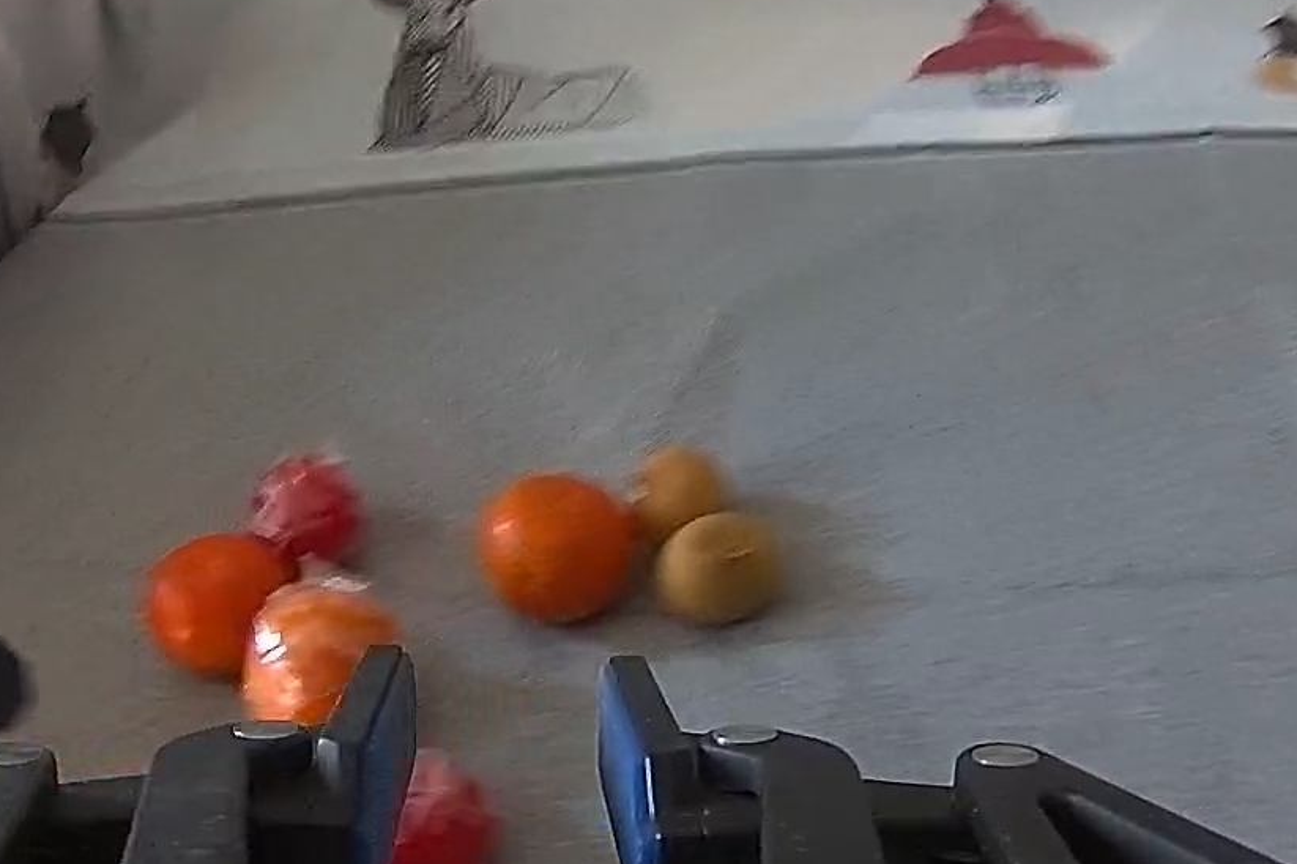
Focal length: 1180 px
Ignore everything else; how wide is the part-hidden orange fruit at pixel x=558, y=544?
0.040 m
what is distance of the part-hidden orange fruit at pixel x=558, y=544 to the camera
0.284 m
